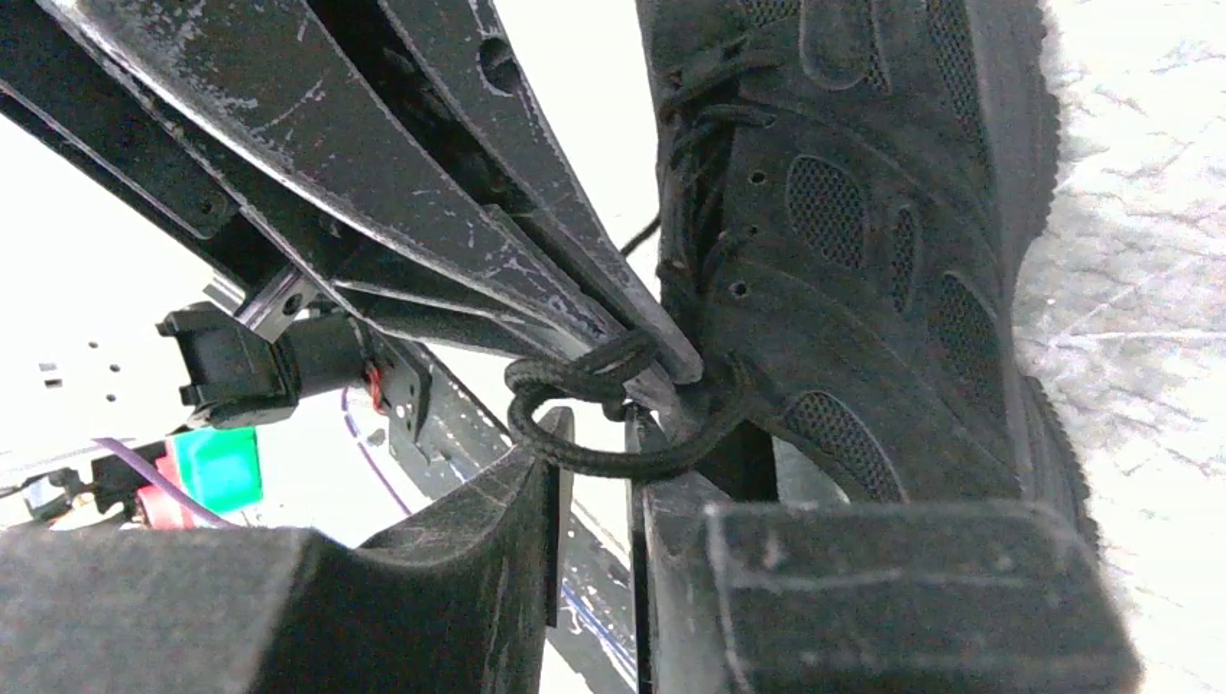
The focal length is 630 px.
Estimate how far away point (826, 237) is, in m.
0.14
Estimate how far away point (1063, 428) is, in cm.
18.9
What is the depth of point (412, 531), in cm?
7.7
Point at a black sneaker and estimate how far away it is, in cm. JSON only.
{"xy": [858, 112], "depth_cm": 14.9}
